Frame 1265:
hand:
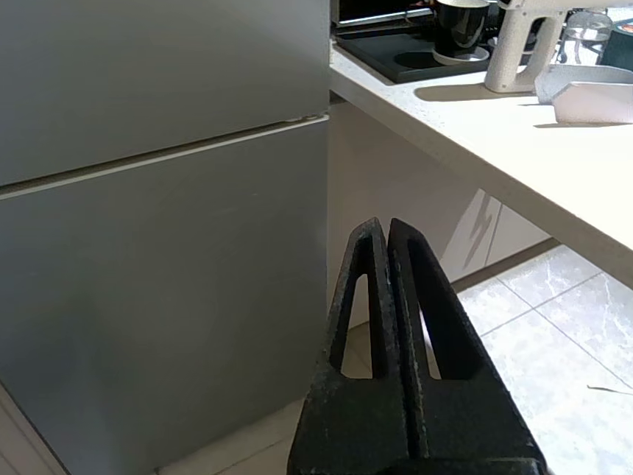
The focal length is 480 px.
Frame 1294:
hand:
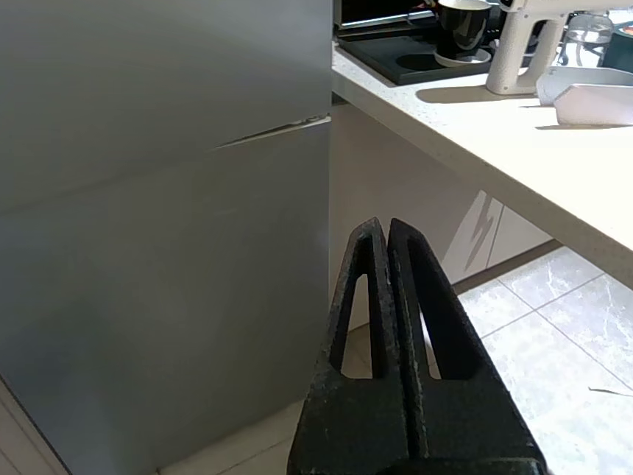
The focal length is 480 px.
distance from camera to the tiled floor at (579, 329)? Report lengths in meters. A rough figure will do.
Approximately 1.41 m.
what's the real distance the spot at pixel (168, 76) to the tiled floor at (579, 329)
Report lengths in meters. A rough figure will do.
Somewhere around 1.36 m.
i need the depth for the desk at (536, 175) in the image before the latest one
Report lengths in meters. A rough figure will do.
Estimated at 0.55 m.
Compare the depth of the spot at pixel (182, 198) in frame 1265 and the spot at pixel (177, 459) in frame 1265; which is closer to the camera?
The spot at pixel (182, 198) in frame 1265 is nearer the lens.
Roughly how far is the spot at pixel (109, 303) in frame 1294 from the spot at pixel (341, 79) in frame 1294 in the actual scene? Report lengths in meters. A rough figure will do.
Approximately 0.54 m.
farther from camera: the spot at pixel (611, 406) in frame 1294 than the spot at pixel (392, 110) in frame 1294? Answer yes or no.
yes
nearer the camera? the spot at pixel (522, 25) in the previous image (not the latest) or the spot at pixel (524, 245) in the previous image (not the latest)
The spot at pixel (522, 25) in the previous image (not the latest) is closer to the camera.
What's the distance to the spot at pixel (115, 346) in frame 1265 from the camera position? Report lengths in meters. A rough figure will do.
I'd say 0.85 m.
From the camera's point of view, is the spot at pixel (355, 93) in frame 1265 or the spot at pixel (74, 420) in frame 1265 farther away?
The spot at pixel (74, 420) in frame 1265 is further away.
